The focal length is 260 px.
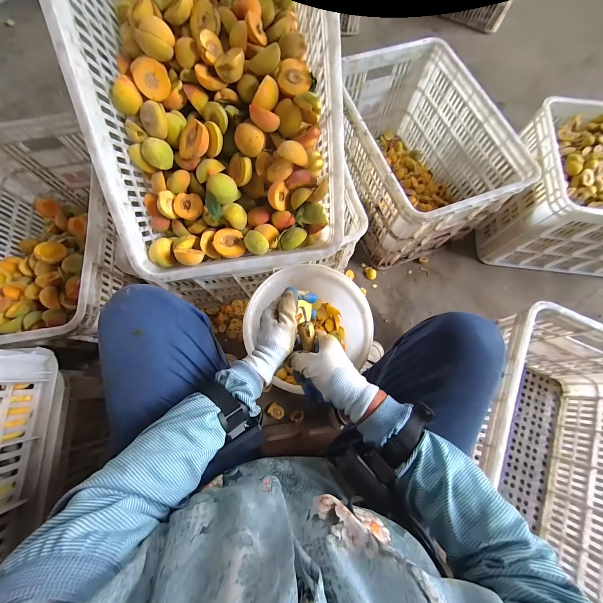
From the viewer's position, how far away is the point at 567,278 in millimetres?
847

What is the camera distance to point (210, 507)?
245 millimetres

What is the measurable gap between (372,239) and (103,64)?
0.67 metres

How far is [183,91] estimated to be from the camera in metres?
0.43

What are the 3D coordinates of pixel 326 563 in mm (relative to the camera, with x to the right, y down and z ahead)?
(19, 199, 196)

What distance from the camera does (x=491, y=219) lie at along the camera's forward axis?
2.605 feet

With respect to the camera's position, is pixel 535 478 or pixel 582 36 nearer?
pixel 535 478

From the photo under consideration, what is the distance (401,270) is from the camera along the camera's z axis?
2.748 feet

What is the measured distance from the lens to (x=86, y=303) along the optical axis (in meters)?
0.46

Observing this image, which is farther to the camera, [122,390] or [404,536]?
[122,390]

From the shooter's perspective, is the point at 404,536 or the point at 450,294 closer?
the point at 404,536

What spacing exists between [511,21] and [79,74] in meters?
1.86

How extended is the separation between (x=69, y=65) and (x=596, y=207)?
1.01 metres

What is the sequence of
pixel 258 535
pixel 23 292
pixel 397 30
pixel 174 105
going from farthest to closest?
pixel 397 30 > pixel 23 292 > pixel 174 105 > pixel 258 535

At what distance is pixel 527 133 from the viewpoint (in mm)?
688

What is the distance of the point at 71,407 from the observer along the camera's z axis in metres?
0.44

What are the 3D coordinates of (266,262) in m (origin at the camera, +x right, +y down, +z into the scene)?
(-0.061, -0.068, 0.451)

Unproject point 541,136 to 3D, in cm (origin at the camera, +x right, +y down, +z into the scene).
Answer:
(60.0, -41.3, 64.3)

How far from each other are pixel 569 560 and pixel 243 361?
0.84 meters

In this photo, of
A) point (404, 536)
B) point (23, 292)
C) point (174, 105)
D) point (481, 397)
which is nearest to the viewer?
point (404, 536)

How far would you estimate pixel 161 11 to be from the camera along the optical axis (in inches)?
17.01

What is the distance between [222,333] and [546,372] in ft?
3.03

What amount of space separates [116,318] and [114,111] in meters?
0.34
